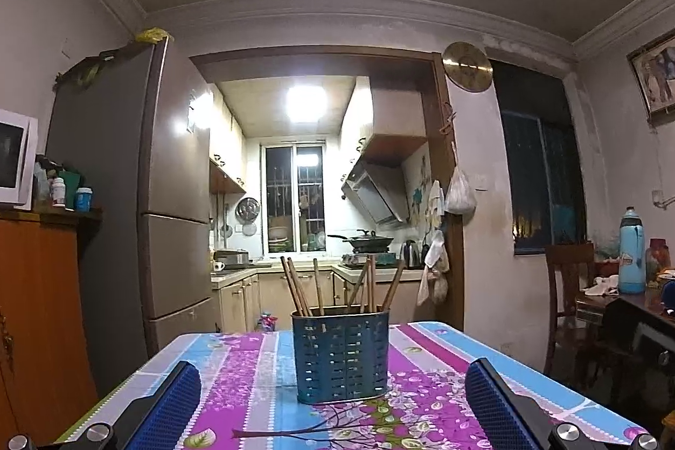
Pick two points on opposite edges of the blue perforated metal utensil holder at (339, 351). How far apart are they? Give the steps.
Physical size ≈ 14.1 cm
Edge pixels: (294, 357), (387, 351)
Apparent size = √((387 - 294)² + (357 - 351)²) = 93 px
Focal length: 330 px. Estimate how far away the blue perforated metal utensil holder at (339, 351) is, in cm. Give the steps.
Distance = focal length · physical size / apparent size = 330 · 14.1 / 93 = 50.0 cm
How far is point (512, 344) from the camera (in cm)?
177.0
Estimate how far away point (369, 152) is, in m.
2.348
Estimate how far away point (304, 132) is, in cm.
366.5
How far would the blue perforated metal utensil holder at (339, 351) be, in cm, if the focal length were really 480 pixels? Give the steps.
Distance = focal length · physical size / apparent size = 480 · 14.1 / 93 = 72.8 cm
